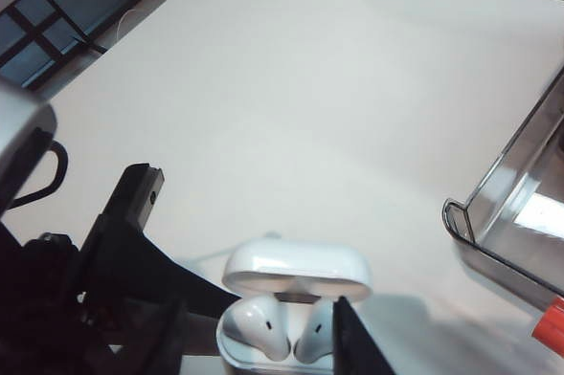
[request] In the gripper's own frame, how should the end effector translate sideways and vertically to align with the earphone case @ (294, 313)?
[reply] 0.6 cm to the right, then 2.7 cm down
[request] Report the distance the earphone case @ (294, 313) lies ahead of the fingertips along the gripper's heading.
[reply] 2.1 cm
